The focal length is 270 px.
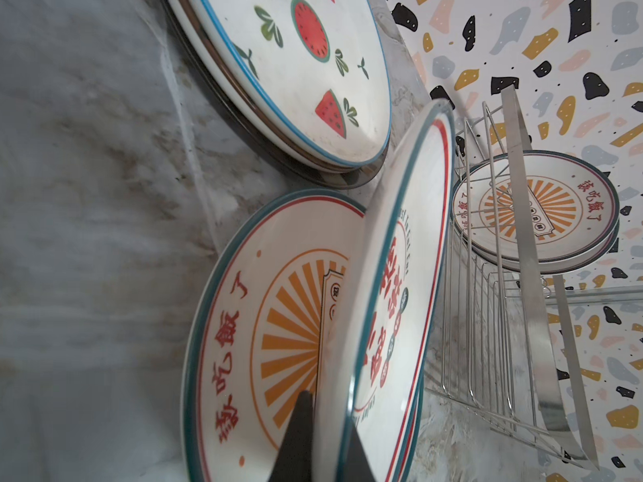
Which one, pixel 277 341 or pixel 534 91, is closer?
pixel 277 341

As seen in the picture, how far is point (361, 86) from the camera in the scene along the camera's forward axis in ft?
0.746

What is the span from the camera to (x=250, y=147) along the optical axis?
17.0cm

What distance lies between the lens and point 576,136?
49.3 centimetres

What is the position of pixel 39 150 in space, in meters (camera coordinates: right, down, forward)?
(-0.103, -0.031, 0.098)

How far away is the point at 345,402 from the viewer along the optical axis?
63mm

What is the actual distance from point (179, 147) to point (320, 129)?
8.3 centimetres

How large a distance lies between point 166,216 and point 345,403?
0.363ft

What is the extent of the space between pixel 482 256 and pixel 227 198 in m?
0.331

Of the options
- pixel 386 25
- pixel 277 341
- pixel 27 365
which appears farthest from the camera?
pixel 386 25

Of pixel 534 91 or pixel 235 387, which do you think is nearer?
pixel 235 387

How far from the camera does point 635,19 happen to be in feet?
1.225

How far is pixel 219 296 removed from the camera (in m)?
0.121

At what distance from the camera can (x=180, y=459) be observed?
0.367 ft

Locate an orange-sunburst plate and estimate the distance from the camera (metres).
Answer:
(254, 333), 0.131 metres

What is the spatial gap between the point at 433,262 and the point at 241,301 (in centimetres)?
13.7

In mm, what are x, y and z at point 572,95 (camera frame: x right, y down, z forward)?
(408, -222, 452)

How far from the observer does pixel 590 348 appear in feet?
2.287
